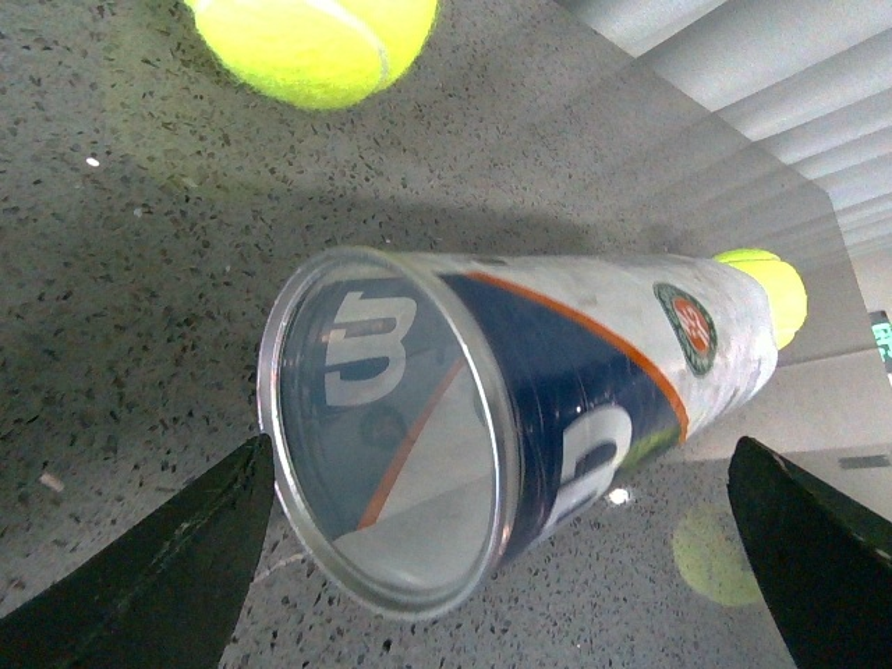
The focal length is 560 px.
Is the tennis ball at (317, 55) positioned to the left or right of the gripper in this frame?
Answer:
Left.
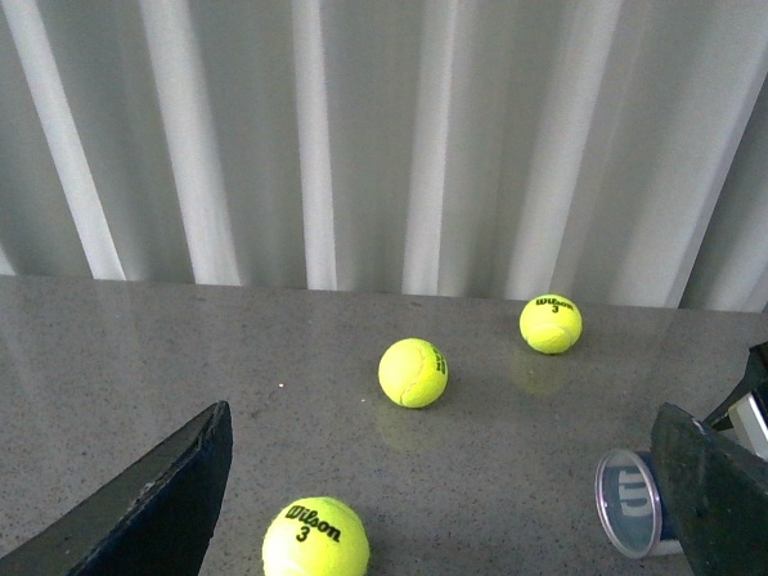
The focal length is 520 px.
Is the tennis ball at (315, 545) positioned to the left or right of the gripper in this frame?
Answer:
Left.
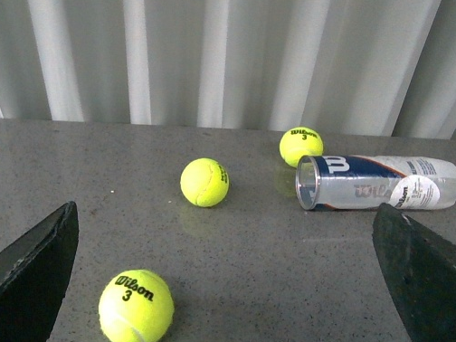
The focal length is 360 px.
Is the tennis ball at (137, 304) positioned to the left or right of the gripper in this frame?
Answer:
Left.
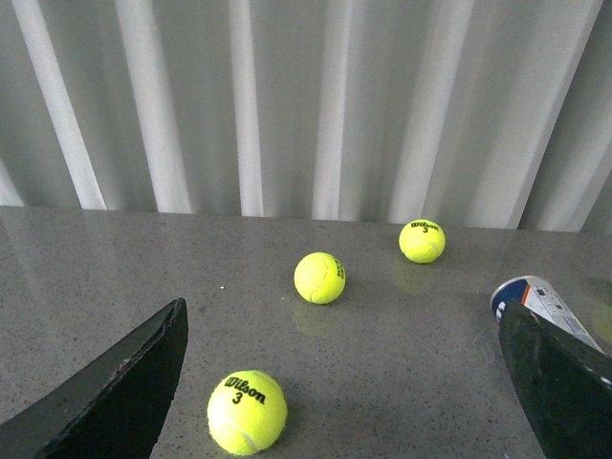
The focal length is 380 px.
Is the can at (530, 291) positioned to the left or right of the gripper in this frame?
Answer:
Right.
